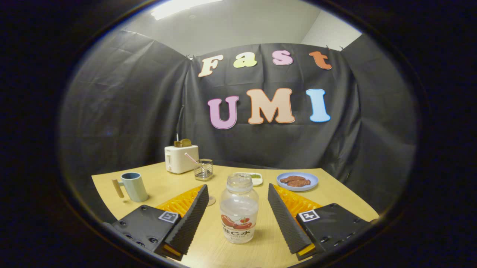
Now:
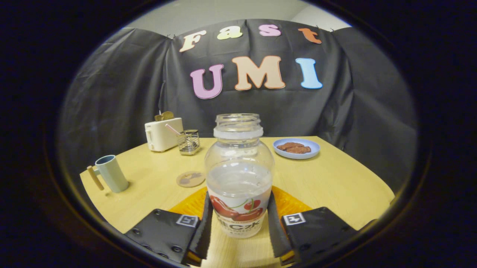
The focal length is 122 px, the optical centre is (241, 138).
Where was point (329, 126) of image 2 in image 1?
[334, 157]
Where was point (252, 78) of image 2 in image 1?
[264, 112]
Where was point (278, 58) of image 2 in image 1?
[289, 91]
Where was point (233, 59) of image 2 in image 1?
[247, 92]
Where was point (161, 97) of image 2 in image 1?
[180, 121]
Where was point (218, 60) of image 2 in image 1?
[234, 91]
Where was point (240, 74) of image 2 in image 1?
[253, 108]
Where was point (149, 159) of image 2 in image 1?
[167, 178]
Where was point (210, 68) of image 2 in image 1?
[226, 99]
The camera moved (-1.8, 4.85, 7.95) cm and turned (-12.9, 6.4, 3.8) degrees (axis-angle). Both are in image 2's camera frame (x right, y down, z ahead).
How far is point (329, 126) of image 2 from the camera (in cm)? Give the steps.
In image 1: (334, 157)
Lens distortion: too large to triangulate
Estimated depth ≈ 68.8 cm
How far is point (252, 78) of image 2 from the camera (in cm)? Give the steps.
In image 1: (264, 112)
Lens distortion: too large to triangulate
Estimated depth ≈ 75.9 cm
